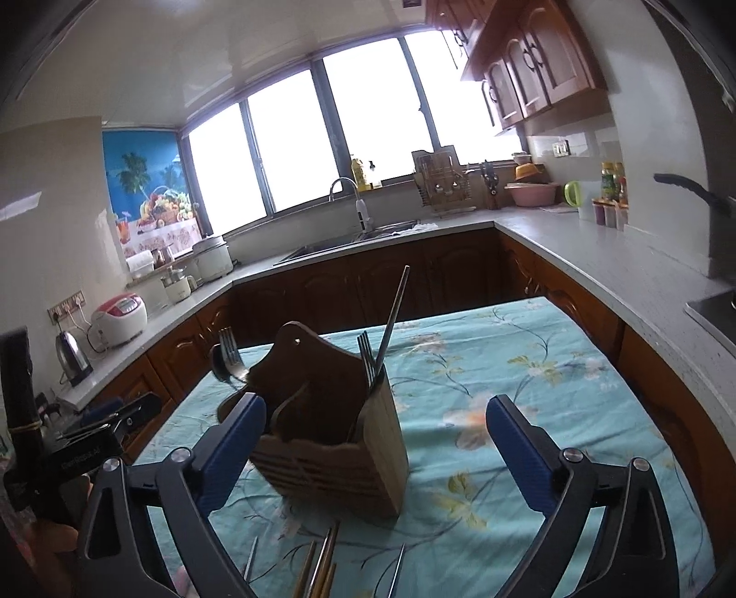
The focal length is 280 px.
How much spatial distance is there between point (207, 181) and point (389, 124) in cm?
146.4

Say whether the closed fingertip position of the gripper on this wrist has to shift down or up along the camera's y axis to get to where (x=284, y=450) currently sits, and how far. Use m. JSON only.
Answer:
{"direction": "down", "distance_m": 0.067}

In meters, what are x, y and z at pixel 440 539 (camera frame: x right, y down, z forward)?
(0.056, 0.185, 0.174)

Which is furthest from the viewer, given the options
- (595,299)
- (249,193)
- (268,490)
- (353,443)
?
(249,193)

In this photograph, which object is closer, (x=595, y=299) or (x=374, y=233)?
(x=595, y=299)

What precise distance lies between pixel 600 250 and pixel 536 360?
42.0 centimetres

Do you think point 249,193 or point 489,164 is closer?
point 489,164

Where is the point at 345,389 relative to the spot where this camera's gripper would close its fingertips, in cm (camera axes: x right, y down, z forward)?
(-2.3, 2.3, 9.0)

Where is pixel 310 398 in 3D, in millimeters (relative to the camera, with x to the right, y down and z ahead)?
(-52, 69, 222)

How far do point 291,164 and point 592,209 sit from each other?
1802mm

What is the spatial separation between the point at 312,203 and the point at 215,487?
1.921 m

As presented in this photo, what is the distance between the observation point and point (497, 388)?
1.052 ft

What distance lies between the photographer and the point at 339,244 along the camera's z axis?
150.6cm

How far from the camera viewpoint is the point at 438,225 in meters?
1.227

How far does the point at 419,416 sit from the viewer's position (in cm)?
31.7

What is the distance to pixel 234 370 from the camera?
23.8cm

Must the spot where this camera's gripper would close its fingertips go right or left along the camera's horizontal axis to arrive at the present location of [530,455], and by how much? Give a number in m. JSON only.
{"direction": "right", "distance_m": 0.047}

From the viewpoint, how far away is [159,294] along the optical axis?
53.36 inches

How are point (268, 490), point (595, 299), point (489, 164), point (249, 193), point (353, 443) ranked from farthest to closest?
point (249, 193) → point (489, 164) → point (595, 299) → point (268, 490) → point (353, 443)

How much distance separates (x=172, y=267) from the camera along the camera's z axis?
147.0 centimetres

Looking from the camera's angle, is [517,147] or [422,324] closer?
[422,324]

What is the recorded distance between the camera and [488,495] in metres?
0.199

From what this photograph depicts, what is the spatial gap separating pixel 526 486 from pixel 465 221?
1.283m

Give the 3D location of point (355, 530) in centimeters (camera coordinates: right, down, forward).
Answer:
(-1.6, 19.4, 20.0)

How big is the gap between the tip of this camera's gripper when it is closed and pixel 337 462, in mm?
90

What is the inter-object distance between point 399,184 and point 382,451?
165.4cm

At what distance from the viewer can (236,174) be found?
1.762 m
